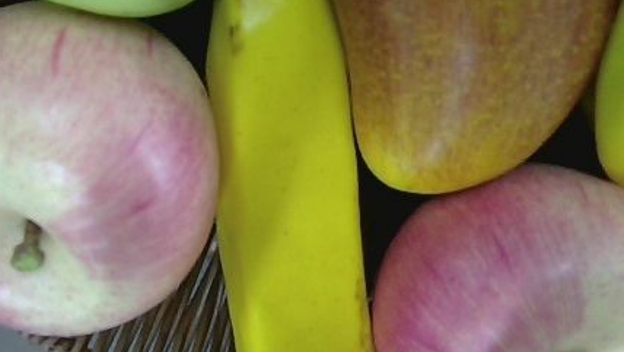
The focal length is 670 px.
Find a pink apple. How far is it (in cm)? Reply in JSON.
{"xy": [53, 124], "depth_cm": 13.6}
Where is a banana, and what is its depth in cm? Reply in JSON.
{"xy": [289, 241], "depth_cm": 16.5}
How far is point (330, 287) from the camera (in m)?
0.169
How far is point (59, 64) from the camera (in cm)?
13.9
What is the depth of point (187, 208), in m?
0.152
